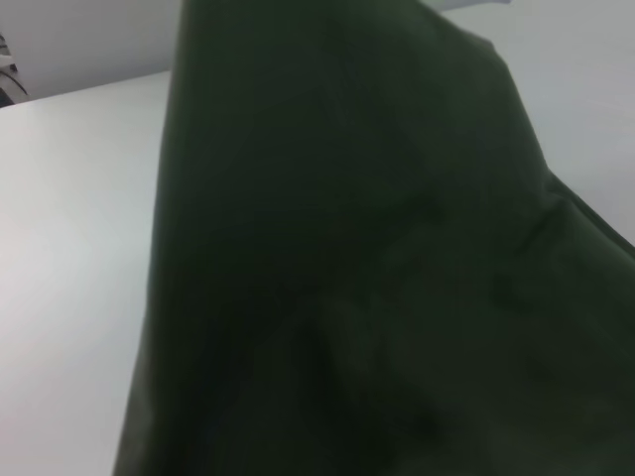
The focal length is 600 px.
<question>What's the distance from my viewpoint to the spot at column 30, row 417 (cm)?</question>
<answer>Roughly 26.7 cm.</answer>
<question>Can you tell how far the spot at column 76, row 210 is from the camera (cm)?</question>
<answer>Roughly 42.4 cm.</answer>
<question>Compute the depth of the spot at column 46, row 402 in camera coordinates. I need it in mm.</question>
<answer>Roughly 274 mm.</answer>
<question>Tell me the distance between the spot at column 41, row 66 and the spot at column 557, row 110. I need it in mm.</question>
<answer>Roughly 541 mm.</answer>
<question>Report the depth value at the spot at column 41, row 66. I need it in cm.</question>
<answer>Roughly 67.1 cm.</answer>
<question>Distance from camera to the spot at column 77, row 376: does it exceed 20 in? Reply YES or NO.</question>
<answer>NO.</answer>
